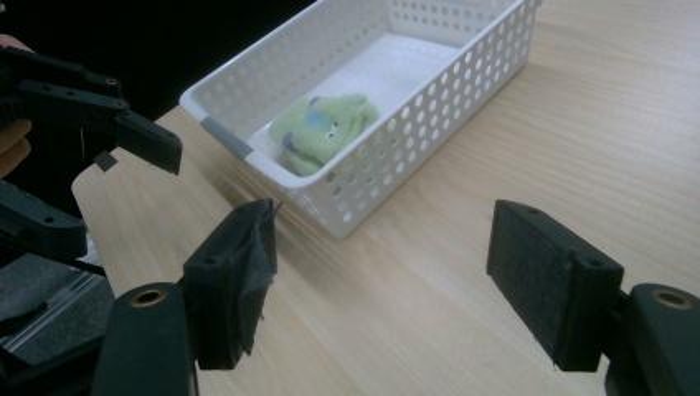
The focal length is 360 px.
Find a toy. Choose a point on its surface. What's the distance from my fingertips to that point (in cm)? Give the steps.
Where the fingertips would meet: pixel (377, 218), depth ≈ 11.2 cm
Toy: pixel (322, 122), depth ≈ 31.9 cm
Ahead = object depth − fingertip depth = 31.9 − 11.2 = 20.7 cm
Right of the fingertips ≈ -3.2 cm
Down from the fingertips ≈ -7.3 cm
Straight-line distance = √(ahead² + right² + down²) = √(20.7² + (-3.2)² + (-7.3)²) = 22.2 cm
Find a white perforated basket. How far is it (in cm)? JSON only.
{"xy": [426, 53], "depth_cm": 42.2}
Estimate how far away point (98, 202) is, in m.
0.422
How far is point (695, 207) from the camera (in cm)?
23.1
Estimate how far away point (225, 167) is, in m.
0.393
